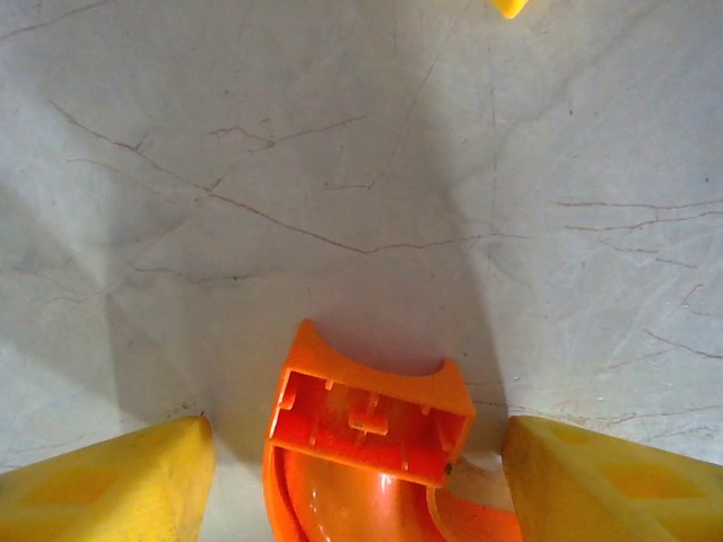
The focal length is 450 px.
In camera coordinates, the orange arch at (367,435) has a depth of 3.0 inches.
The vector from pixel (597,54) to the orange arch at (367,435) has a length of 2.9 inches.
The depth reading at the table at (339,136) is 3.0 inches.
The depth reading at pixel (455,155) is 3.1 inches.
